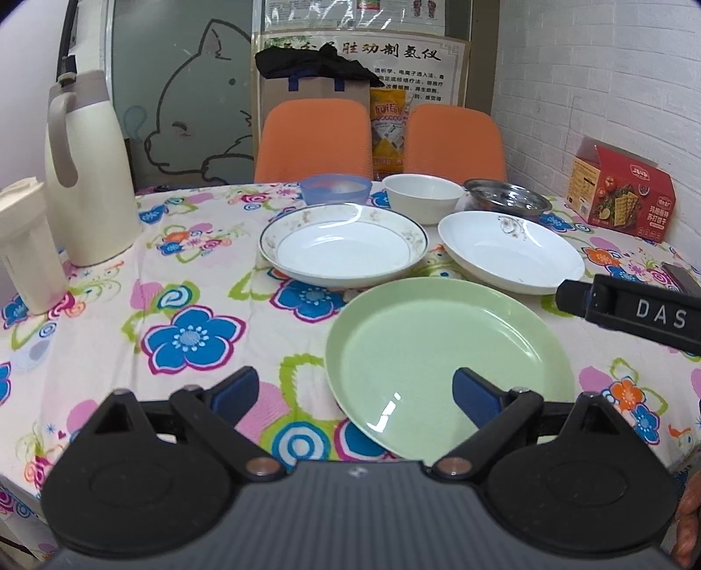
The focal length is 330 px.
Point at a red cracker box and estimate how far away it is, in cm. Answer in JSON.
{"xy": [617, 190], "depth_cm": 45.6}
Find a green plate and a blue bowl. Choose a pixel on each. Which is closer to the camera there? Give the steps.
Green plate: pixel (398, 343), depth ≈ 24.8 cm
Blue bowl: pixel (354, 193), depth ≈ 40.9 cm
Compare the depths: 24.8 < 40.9
Answer: green plate
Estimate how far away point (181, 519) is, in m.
0.039
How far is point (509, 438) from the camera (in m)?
0.070
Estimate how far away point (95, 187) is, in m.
0.288
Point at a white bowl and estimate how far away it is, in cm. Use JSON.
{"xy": [515, 254], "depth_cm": 38.0}
